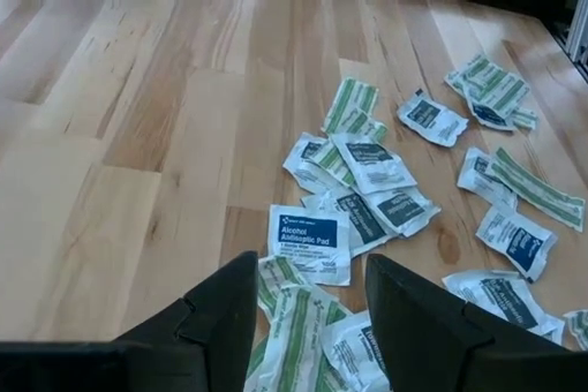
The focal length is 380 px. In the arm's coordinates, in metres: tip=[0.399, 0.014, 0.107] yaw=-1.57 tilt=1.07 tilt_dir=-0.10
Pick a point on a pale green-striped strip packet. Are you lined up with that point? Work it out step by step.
Pale green-striped strip packet: at (287, 334)
Spot straight below the gripper: (268, 376)
Gap right in the picture ≈ 0.008 m
Gap up in the picture ≈ 0.020 m
Picture right, in the arm's axes = (cos(yaw), sin(yaw)) = (cos(-1.57), sin(-1.57)) = (0.001, -1.000)
Picture up, in the arm's axes = (-sin(yaw), cos(yaw)) = (1.000, 0.001)
Move = gap right · picture right + gap up · picture up = 0.008 · (0.001, -1.000) + 0.020 · (1.000, 0.001) = (0.020, -0.008) m
Goal = tip + move = (0.399, 0.014) + (0.020, -0.008) = (0.419, 0.006) m
Length of the move = √(0.020² + (-0.008)²) = 0.022 m
Lined up (within 0.02 m)? 0.022 ≥ 0.02, so no
